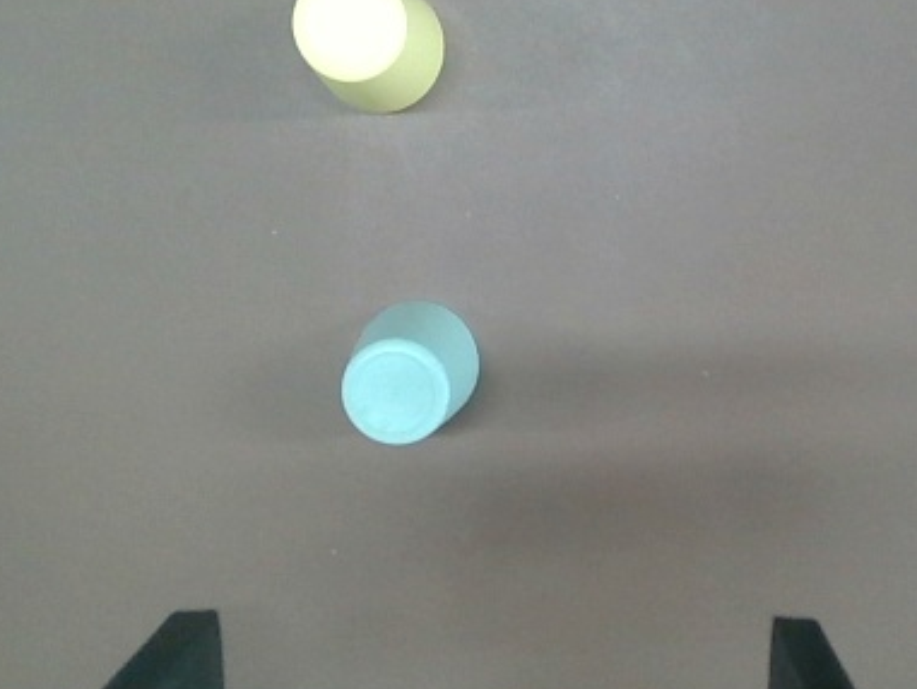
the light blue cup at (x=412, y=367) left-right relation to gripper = Left.
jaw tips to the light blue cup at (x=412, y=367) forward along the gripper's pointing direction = 317 millimetres.
